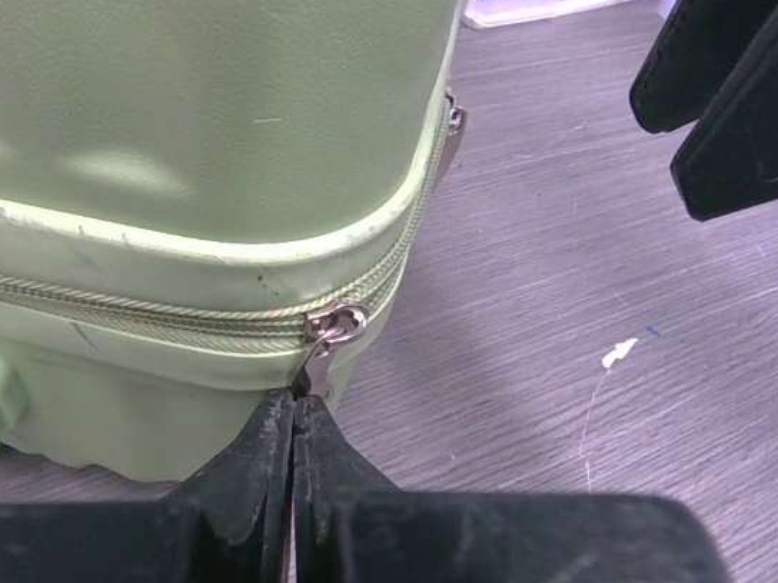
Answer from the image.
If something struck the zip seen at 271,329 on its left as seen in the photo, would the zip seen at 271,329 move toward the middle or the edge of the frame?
the middle
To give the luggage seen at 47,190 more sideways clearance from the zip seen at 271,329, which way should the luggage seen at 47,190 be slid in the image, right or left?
left
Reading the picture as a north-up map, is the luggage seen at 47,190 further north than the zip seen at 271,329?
yes
